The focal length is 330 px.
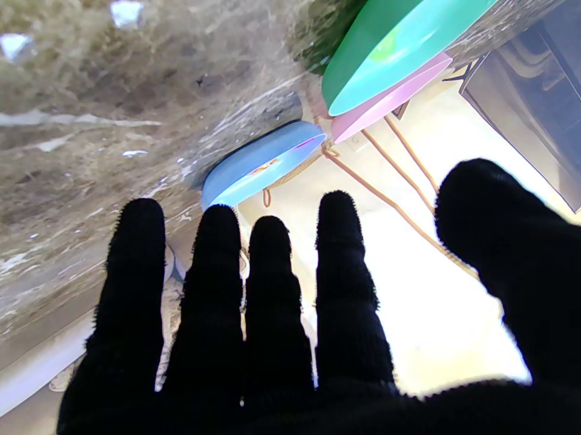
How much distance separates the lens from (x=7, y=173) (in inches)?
4.52

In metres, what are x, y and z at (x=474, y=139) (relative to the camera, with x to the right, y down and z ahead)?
(0.415, -0.178, 0.786)

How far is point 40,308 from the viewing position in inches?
14.98

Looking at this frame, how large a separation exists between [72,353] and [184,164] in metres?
0.423

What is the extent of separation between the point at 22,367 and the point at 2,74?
545 millimetres

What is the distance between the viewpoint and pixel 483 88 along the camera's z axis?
31.92 inches

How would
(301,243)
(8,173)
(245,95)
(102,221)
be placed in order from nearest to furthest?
1. (8,173)
2. (245,95)
3. (102,221)
4. (301,243)

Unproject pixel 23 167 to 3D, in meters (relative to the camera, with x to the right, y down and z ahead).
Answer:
(-0.103, -0.020, 0.118)

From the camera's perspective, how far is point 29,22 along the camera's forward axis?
0.071 m

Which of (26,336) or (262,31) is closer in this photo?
(262,31)

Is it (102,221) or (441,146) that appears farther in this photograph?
(441,146)

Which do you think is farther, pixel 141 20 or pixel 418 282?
pixel 418 282

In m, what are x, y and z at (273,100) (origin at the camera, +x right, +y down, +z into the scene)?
(-0.011, -0.077, 0.215)

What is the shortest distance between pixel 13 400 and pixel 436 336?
705mm

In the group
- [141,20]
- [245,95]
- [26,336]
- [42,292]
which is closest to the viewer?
[141,20]

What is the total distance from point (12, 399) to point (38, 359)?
0.197 ft

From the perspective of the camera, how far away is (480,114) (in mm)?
797

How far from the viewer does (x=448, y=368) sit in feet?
2.112

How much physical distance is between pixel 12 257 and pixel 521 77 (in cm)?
103.5

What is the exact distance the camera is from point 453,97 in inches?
31.39

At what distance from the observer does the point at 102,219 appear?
226mm

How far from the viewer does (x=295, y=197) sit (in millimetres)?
674

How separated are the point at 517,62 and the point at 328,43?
2.898 ft
